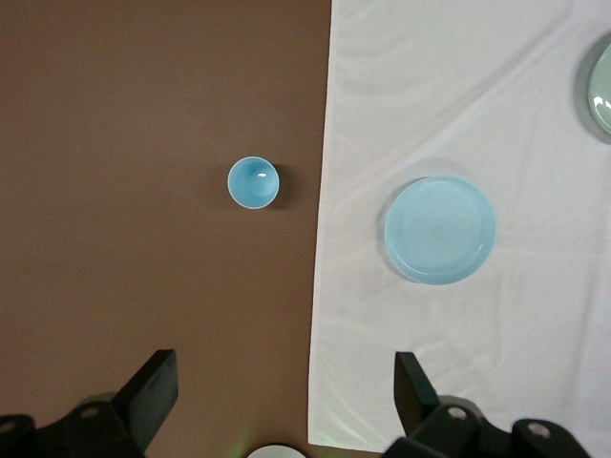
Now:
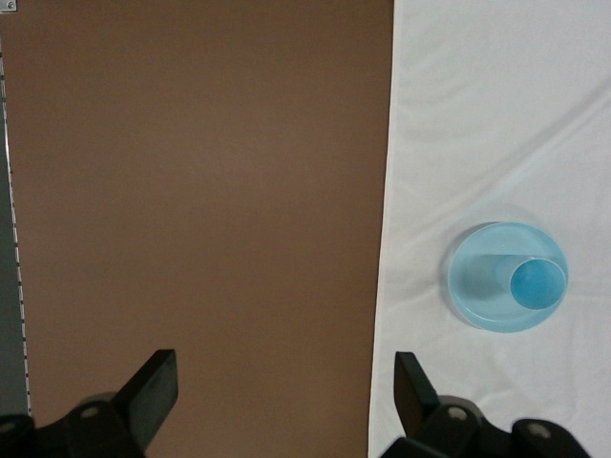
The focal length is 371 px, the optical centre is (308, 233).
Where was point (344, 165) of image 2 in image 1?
[282, 117]
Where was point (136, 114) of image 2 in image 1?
[59, 55]
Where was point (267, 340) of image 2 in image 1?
[206, 297]
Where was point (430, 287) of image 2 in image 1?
[367, 242]
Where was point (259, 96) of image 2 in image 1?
[194, 42]
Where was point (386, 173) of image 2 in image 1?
[324, 126]
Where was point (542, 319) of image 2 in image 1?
[473, 271]
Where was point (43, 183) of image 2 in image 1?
out of view
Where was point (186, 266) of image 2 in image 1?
[119, 222]
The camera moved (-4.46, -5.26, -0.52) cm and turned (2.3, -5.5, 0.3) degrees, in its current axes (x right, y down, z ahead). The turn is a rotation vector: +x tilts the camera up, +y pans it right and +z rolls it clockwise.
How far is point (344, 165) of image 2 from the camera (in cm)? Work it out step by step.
Same point in image 1: (282, 117)
Lens distortion: small
Without the rotation = (282, 117) rotated by (-2.3, 5.5, -0.3) degrees = (317, 133)
Parallax in y = 133 - 165 = -32 px
Pixels from centre = 133 - 233 = -100 px
Depth = (focal length × move down - pixels from centre × move ahead) / parallax = (371 × (-5.26) - (-100) × (-0.52)) / (-32) = (-1951.46 - 52) / (-32) = -2003.46 / (-32) = 62.6 cm
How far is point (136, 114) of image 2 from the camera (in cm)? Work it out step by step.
Same point in image 1: (59, 55)
Lens distortion: small
Without the rotation = (59, 55) rotated by (-2.3, 5.5, -0.3) degrees = (111, 83)
Parallax in y = 83 - 114 = -31 px
Pixels from centre = 83 - 233 = -150 px
Depth = (focal length × move down - pixels from centre × move ahead) / parallax = (371 × (-5.26) - (-150) × (-0.52)) / (-31) = (-1951.46 - 78) / (-31) = -2029.46 / (-31) = 65.5 cm
